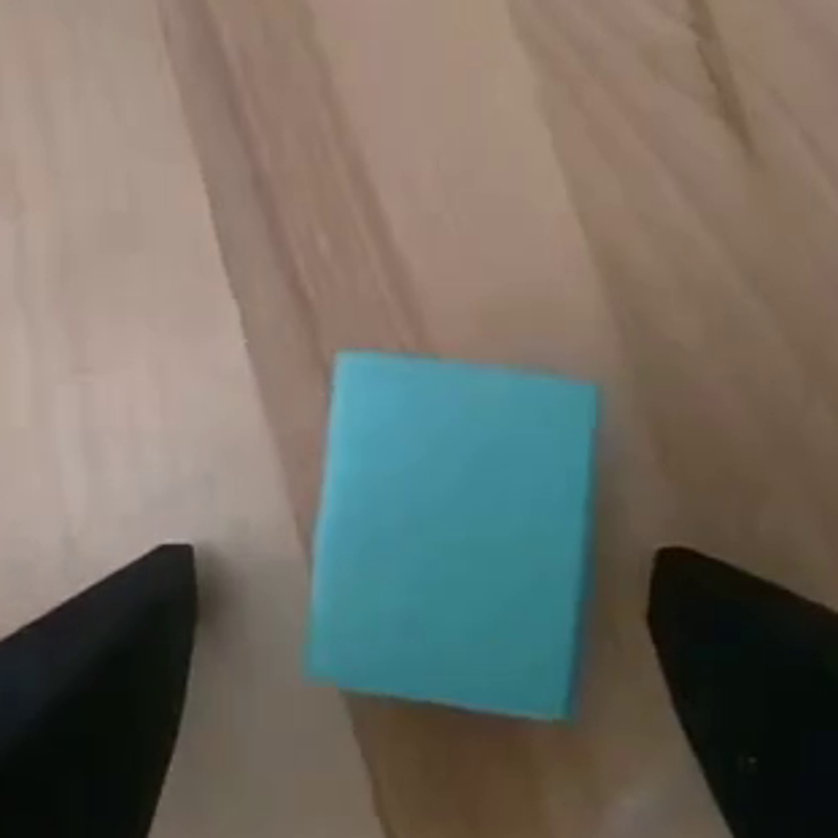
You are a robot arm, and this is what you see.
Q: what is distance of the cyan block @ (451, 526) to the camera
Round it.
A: 9 cm
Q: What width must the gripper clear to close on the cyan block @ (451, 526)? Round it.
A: 3 cm
